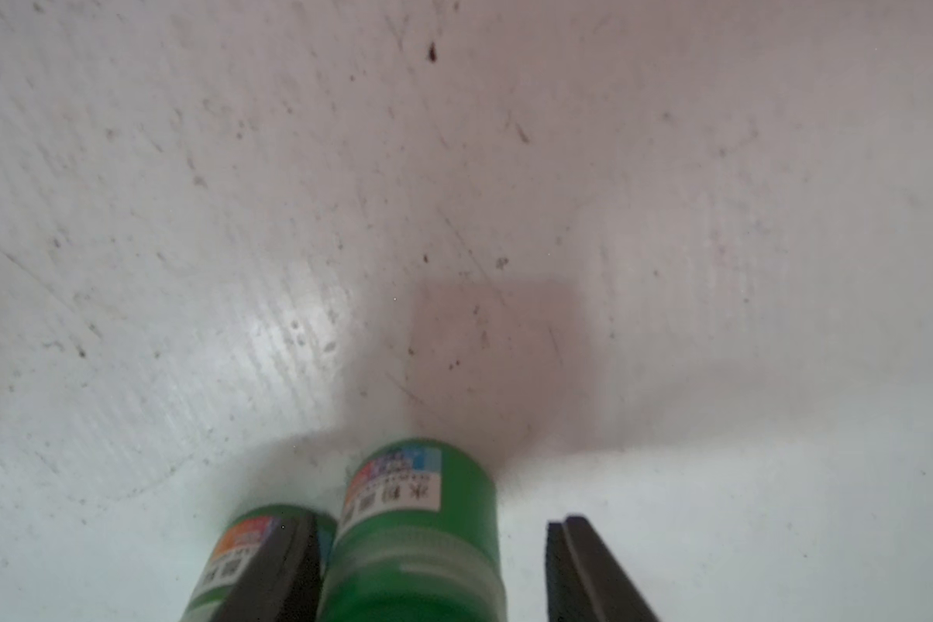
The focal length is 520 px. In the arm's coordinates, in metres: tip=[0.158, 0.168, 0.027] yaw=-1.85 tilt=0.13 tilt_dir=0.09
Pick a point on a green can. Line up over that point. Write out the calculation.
Green can: at (415, 592)
Spot straight below the gripper: (445, 549)
Gap right in the picture ≈ -0.004 m
Gap up in the picture ≈ 0.005 m (measured parallel to the ground, though from here the point appears below the landing spot)
Picture right, in the arm's axes = (cos(yaw), sin(yaw)) = (cos(-1.85), sin(-1.85)) = (-0.276, -0.961)
Picture up, in the arm's axes = (-sin(yaw), cos(yaw)) = (0.961, -0.276)
Move = gap right × picture right + gap up × picture up = -0.004 × (-0.276, -0.961) + 0.005 × (0.961, -0.276) = (0.006, 0.002) m
Target = tip + move = (0.158, 0.168) + (0.006, 0.002) = (0.164, 0.170) m
Distance to move = √(0.006² + 0.002²) = 0.006 m
Lined up already (within 0.02 m)? 0.006 < 0.02, so yes
